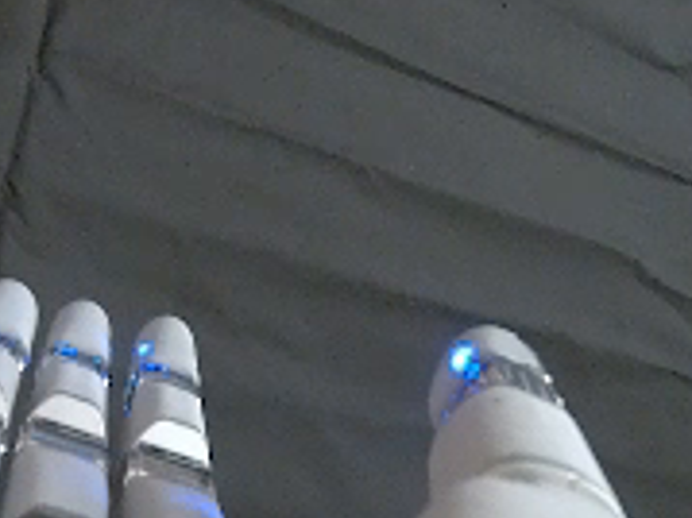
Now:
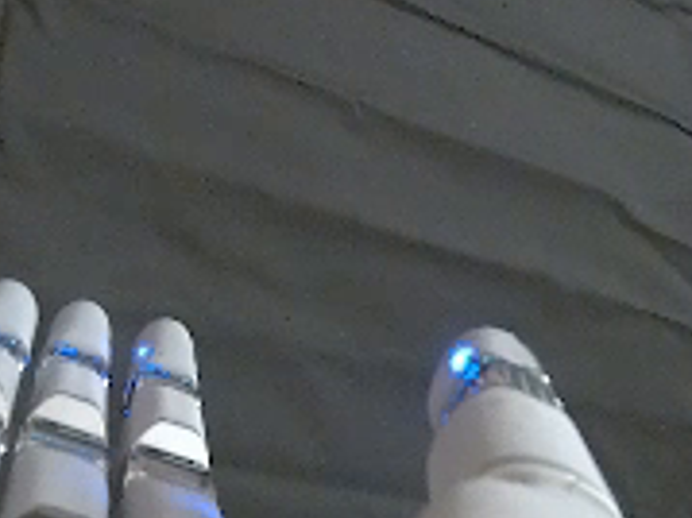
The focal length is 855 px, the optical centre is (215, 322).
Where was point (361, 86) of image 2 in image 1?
[377, 153]
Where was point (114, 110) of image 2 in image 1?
[134, 180]
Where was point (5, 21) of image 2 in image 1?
[29, 97]
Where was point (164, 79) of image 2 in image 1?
[183, 149]
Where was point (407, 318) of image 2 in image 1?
[426, 380]
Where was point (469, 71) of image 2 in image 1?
[484, 136]
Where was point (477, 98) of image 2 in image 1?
[492, 162]
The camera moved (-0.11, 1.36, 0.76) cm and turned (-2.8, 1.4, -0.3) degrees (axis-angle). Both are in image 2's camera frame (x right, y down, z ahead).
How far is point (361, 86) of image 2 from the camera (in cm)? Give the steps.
Match in image 1: (377, 153)
Lens distortion: small, but non-square pixels can throw off triangulation
Estimated depth ≈ 70.0 cm
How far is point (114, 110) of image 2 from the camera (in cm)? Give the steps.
Match in image 1: (134, 180)
Lens distortion: small, but non-square pixels can throw off triangulation
Estimated depth ≈ 63.2 cm
